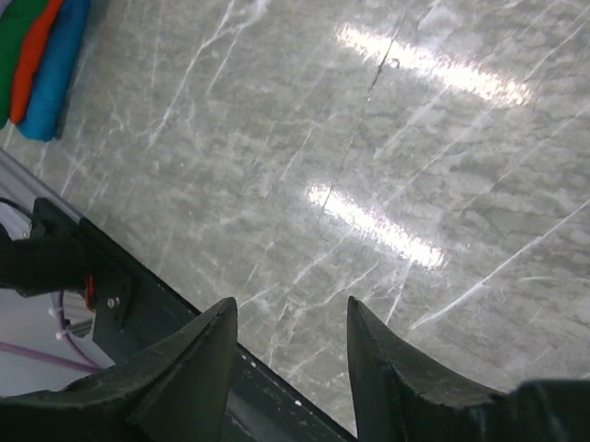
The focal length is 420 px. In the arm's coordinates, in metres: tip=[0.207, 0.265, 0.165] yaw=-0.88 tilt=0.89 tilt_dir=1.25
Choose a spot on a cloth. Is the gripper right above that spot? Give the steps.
Cloth: pixel (34, 42)
Where the gripper would land: (429, 254)
Offset right in the image ~ -0.388 m
Offset up in the image ~ 0.187 m
Image right, in the arm's axes = (cos(yaw), sin(yaw)) = (cos(-0.88), sin(-0.88)) = (0.637, -0.771)
Image up, in the arm's axes = (-sin(yaw), cos(yaw)) = (0.771, 0.637)
Move = offset right * image right + offset up * image up = -0.388 * (0.637, -0.771) + 0.187 * (0.771, 0.637) = (-0.103, 0.418) m
New position = tip + move = (0.207, 0.265) + (-0.103, 0.418) = (0.104, 0.683) m
Length of the move = sqrt((-0.103)**2 + 0.418**2) = 0.431 m
Lined up (within 0.02 m)? 0.431 >= 0.02, so no
